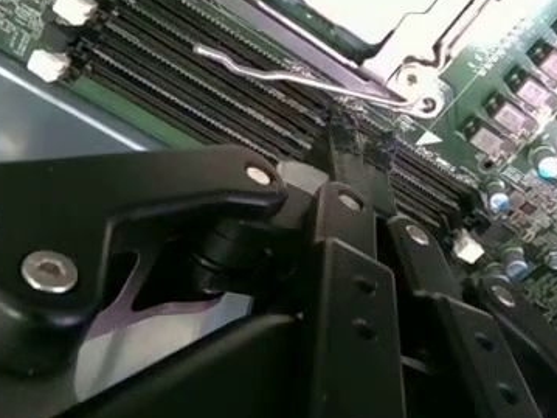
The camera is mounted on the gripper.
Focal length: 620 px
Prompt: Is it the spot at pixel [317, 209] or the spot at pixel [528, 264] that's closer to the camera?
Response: the spot at pixel [317, 209]

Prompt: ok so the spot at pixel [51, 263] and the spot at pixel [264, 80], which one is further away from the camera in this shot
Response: the spot at pixel [264, 80]

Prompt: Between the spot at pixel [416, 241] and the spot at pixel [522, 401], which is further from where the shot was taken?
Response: the spot at pixel [416, 241]

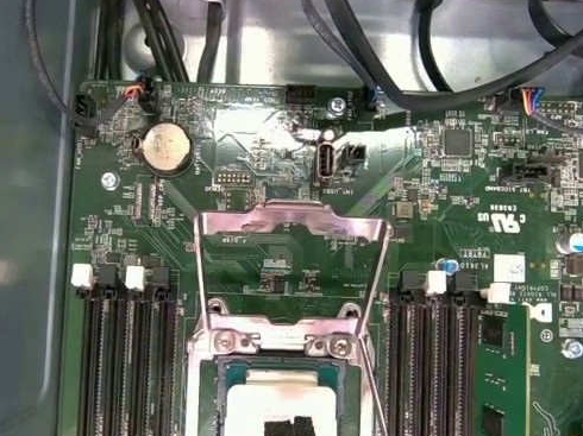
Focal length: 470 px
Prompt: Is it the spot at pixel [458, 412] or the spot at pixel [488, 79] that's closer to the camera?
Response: the spot at pixel [458, 412]

